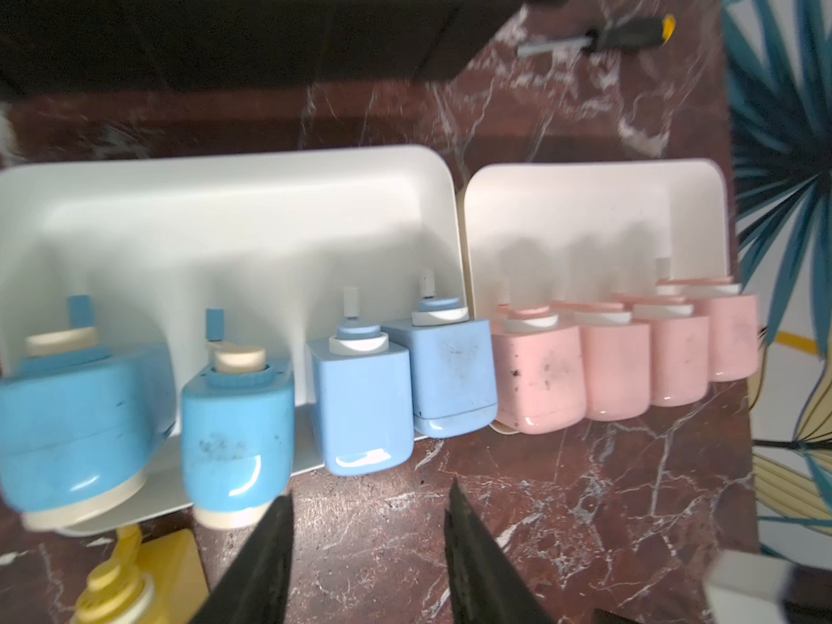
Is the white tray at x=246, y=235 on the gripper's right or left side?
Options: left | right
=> left
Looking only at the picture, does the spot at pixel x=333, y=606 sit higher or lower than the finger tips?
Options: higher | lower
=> lower
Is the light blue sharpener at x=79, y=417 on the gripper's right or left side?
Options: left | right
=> left
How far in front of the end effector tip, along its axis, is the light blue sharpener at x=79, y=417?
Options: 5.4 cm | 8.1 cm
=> 5.4 cm
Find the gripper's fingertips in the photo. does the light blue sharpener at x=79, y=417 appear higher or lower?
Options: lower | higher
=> higher
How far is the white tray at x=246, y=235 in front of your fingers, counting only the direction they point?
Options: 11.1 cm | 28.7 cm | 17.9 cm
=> 17.9 cm
